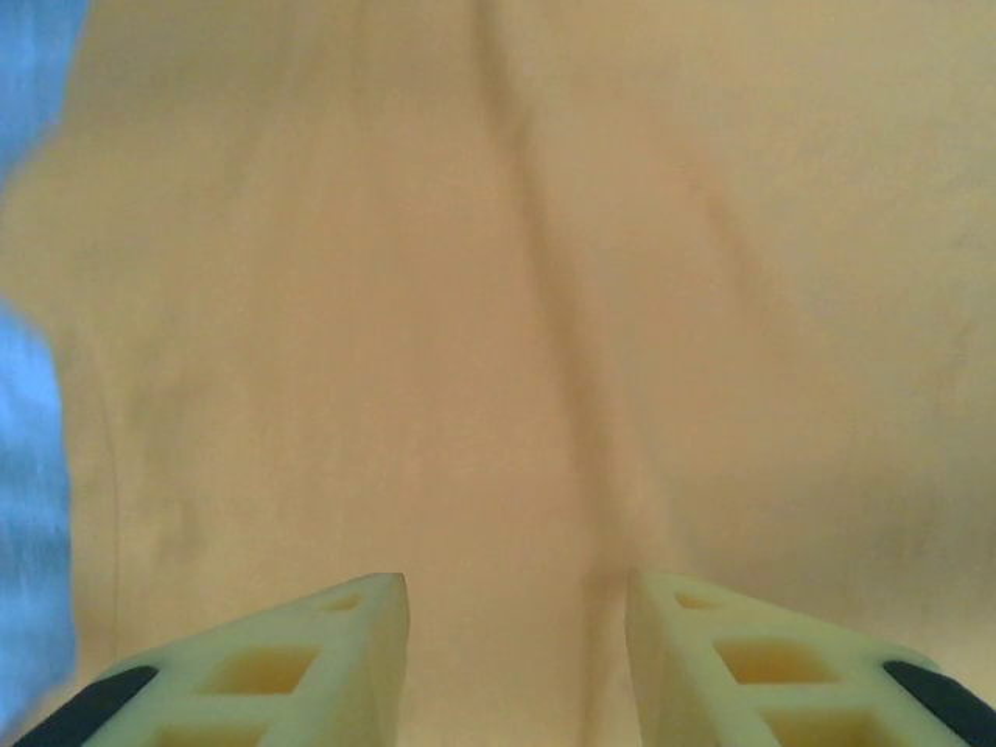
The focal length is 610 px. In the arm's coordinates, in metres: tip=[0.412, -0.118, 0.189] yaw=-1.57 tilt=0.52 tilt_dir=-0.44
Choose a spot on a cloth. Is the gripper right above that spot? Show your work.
Cloth: at (39, 30)
Going straight down, the gripper lands at: (419, 464)
Offset right in the image ~ -0.141 m
Offset up in the image ~ 0.166 m
Image right, in the arm's axes = (cos(yaw), sin(yaw)) = (cos(-1.57), sin(-1.57)) = (0.001, -1.000)
Image up, in the arm's axes = (-sin(yaw), cos(yaw)) = (1.000, 0.001)
Move = offset right * image right + offset up * image up = -0.141 * (0.001, -1.000) + 0.166 * (1.000, 0.001) = (0.166, 0.141) m
Target = tip + move = (0.412, -0.118) + (0.166, 0.141) = (0.578, 0.023) m
Length of the move = sqrt(0.166**2 + 0.141**2) = 0.218 m
Lined up (within 0.02 m)? 0.218 >= 0.02, so no
